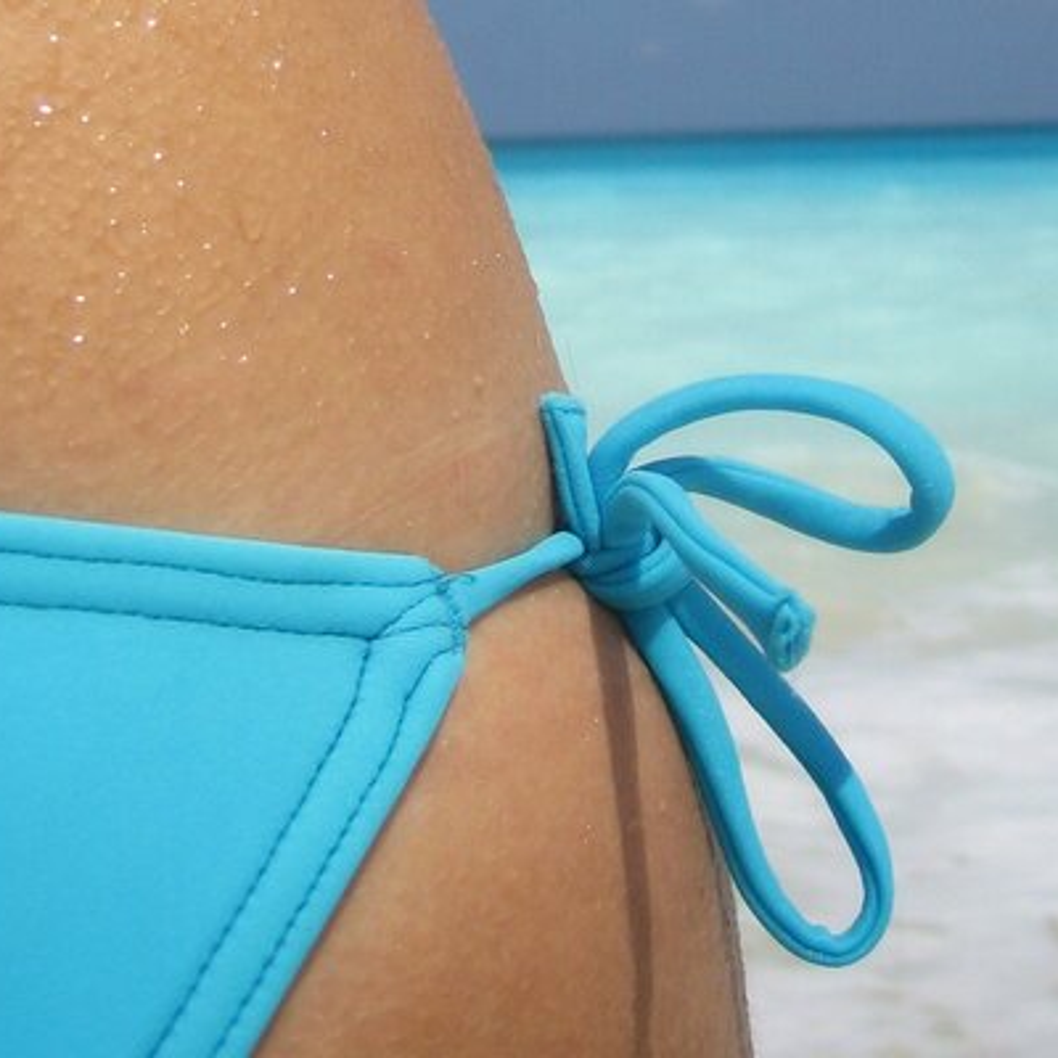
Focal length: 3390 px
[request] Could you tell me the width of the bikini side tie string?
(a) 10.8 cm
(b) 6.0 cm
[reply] b
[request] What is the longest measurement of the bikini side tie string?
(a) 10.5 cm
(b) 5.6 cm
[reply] a
